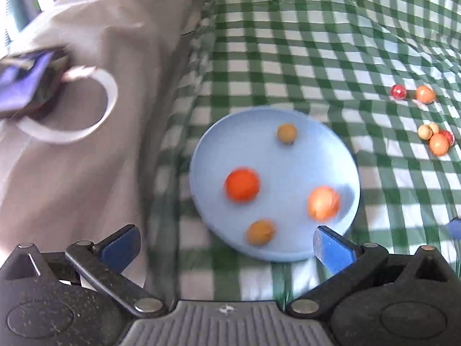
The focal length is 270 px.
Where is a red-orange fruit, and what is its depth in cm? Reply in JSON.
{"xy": [242, 185], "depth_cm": 27.8}
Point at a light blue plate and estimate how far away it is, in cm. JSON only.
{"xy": [290, 168], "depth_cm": 31.8}
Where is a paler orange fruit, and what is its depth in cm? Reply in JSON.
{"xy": [324, 203], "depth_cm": 26.5}
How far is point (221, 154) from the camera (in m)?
0.316
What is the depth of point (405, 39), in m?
0.494
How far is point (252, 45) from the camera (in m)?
0.469
